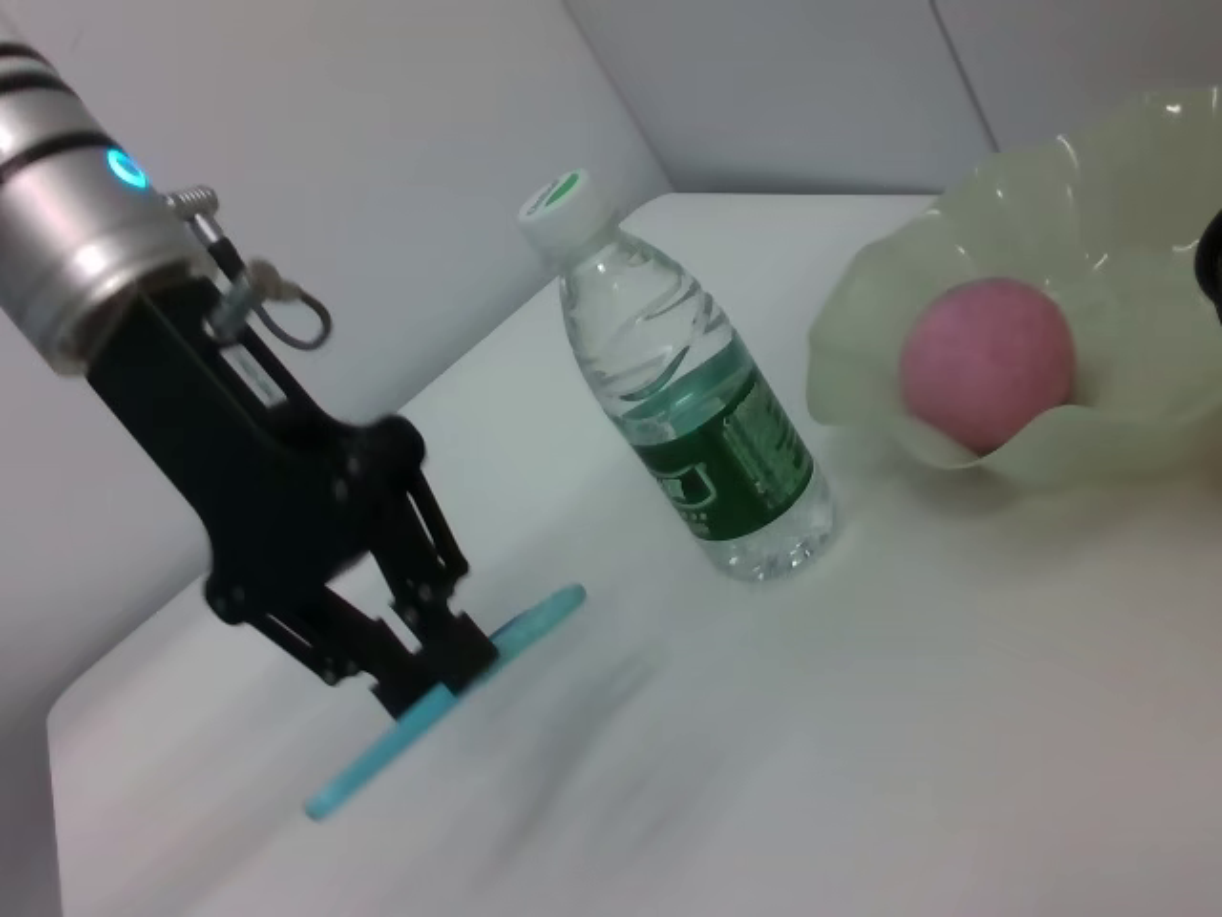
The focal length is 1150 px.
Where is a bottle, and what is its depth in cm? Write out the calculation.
Location: (697, 430)
Edges: (550, 185), (796, 569)
Span in the image = √((796 − 550)² + (569 − 185)²) = 456 px
True span ≈ 17.9 cm
Depth = focal length × true span / span in the image = 1150 × 17.9 / 456 = 45.1 cm
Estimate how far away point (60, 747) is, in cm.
74.0
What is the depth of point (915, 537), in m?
0.445
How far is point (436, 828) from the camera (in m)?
0.469
